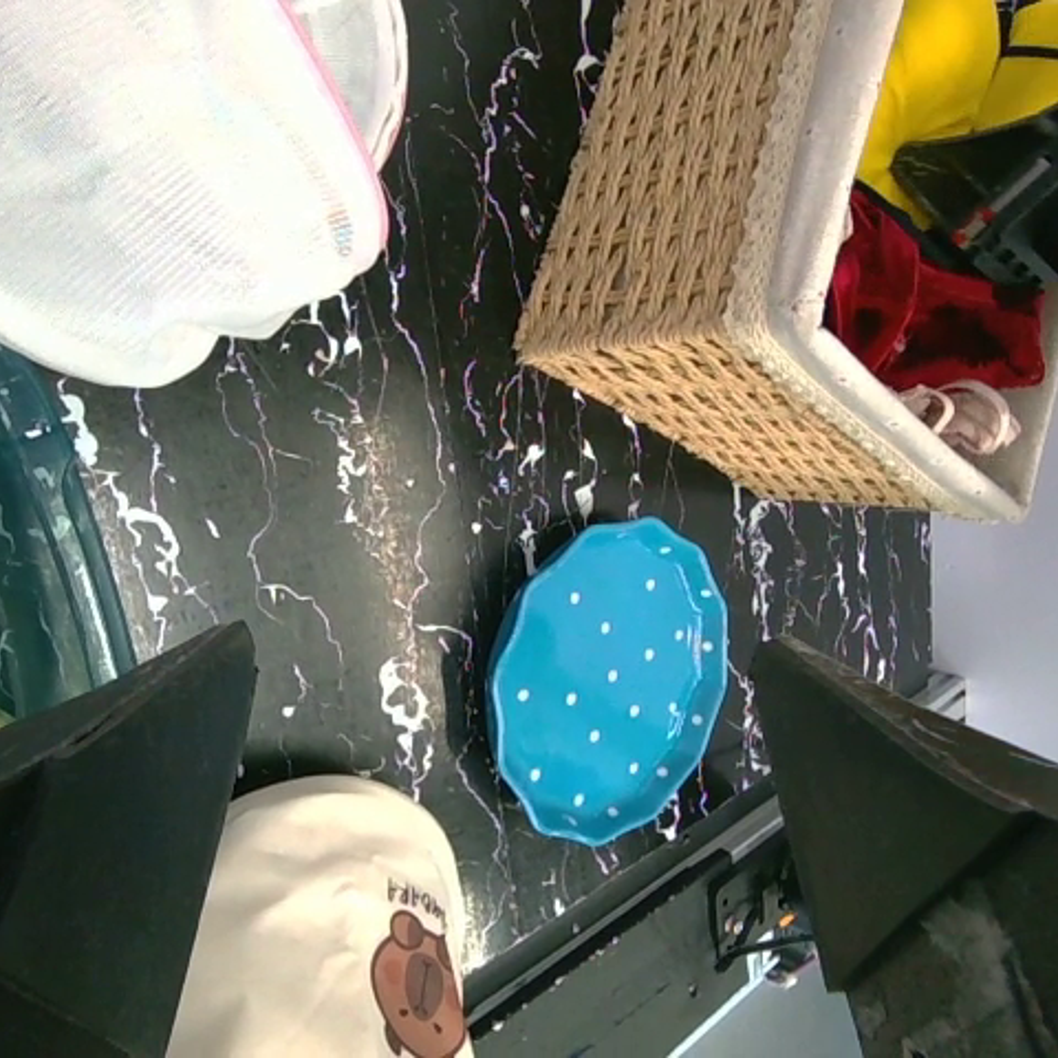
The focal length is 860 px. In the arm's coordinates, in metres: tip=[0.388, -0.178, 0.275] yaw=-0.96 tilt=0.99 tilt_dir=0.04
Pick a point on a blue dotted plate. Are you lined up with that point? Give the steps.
Blue dotted plate: at (611, 651)
Where the gripper would land, going straight down: (107, 540)
Offset right in the image ≈ 0.284 m
Offset up in the image ≈ -0.081 m
Image right, in the arm's axes = (cos(yaw), sin(yaw)) = (cos(-0.96), sin(-0.96)) = (0.574, -0.819)
Image up, in the arm's axes = (-sin(yaw), cos(yaw)) = (0.819, 0.574)
Move = offset right × image right + offset up × image up = 0.284 × (0.574, -0.819) + (-0.081) × (0.819, 0.574) = (0.097, -0.279) m
Target = tip + move = (0.388, -0.178) + (0.097, -0.279) = (0.485, -0.457) m
Length of the move = √(0.097² + (-0.279)²) = 0.295 m
Lined up (within 0.02 m)? 0.295 ≥ 0.02, so no
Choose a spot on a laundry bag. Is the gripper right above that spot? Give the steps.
Laundry bag: at (126, 181)
Where the gripper would land, going straight down: (107, 540)
Offset right in the image ≈ -0.019 m, after correcting for the viewing angle (in raw pixels, the point is right of the landing spot)
Offset up in the image ≈ 0.113 m
Image right, in the arm's axes = (cos(yaw), sin(yaw)) = (cos(-0.96), sin(-0.96)) = (0.574, -0.819)
Image up, in the arm's axes = (-sin(yaw), cos(yaw)) = (0.819, 0.574)
Move = offset right × image right + offset up × image up = -0.019 × (0.574, -0.819) + 0.113 × (0.819, 0.574) = (0.082, 0.080) m
Target = tip + move = (0.388, -0.178) + (0.082, 0.080) = (0.470, -0.098) m
Length of the move = √(0.082² + 0.080²) = 0.115 m
Lined up (within 0.02 m)? 0.115 ≥ 0.02, so no
